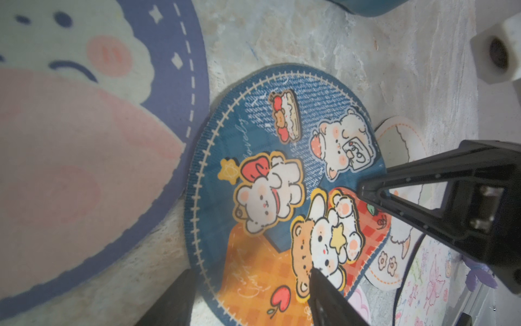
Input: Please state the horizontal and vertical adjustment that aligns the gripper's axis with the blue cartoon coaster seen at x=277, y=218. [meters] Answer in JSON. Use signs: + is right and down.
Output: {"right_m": 0.014, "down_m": -0.006}
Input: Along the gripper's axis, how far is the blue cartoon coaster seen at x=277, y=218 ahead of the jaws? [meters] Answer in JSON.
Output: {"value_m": 0.030}
